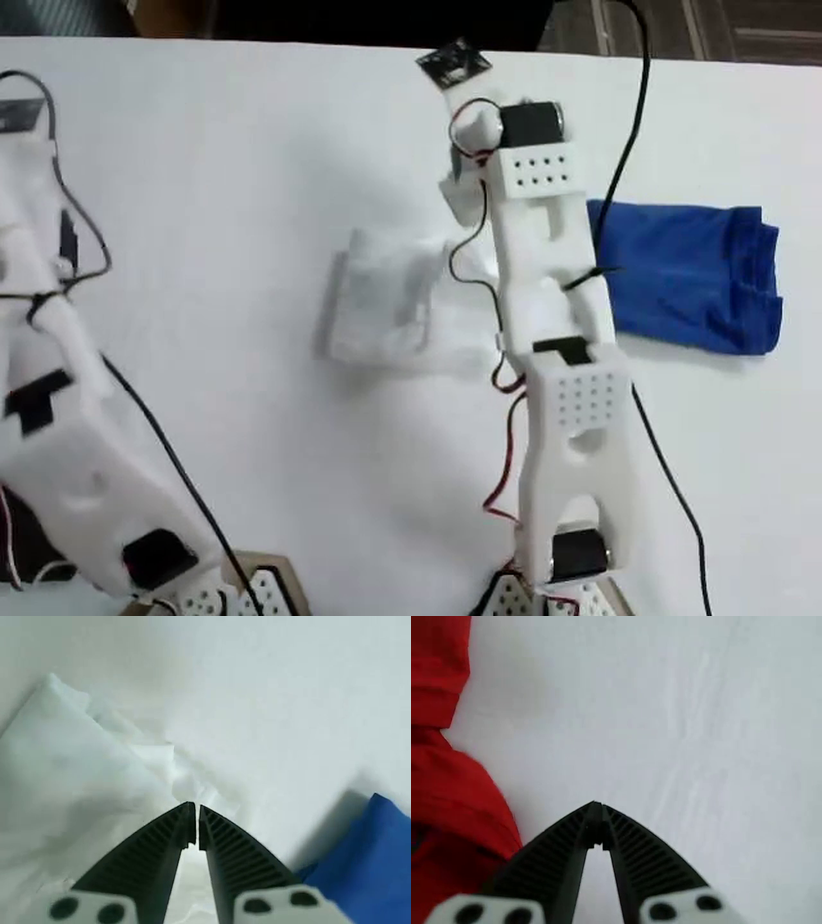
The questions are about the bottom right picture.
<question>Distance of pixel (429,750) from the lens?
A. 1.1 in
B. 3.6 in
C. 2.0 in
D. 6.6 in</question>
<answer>D. 6.6 in</answer>
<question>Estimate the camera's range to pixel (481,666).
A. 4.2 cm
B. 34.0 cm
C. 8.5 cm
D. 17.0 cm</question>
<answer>D. 17.0 cm</answer>
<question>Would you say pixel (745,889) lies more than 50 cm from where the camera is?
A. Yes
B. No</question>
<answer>B. No</answer>
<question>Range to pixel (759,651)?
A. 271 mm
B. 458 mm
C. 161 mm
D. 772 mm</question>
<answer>C. 161 mm</answer>
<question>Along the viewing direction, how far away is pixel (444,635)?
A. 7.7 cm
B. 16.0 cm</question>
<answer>B. 16.0 cm</answer>
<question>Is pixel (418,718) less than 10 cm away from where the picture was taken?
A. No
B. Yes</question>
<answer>A. No</answer>
